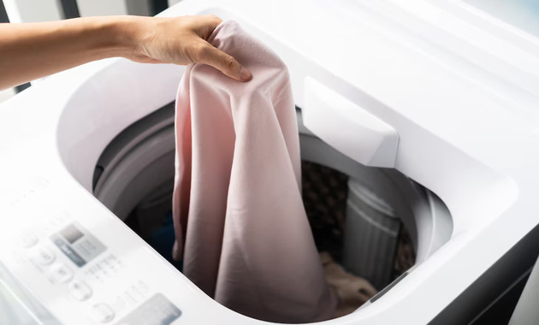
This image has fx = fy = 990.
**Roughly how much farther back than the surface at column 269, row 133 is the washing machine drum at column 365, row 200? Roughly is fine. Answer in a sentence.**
Relative to the surface at column 269, row 133, the washing machine drum at column 365, row 200 is further back by 252 millimeters.

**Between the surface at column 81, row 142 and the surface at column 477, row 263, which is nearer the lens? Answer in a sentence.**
Between the surface at column 477, row 263 and the surface at column 81, row 142, the lens is nearest to the surface at column 477, row 263.

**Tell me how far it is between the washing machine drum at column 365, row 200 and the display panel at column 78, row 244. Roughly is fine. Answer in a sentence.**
The vector from the washing machine drum at column 365, row 200 to the display panel at column 78, row 244 has a length of 415 millimeters.

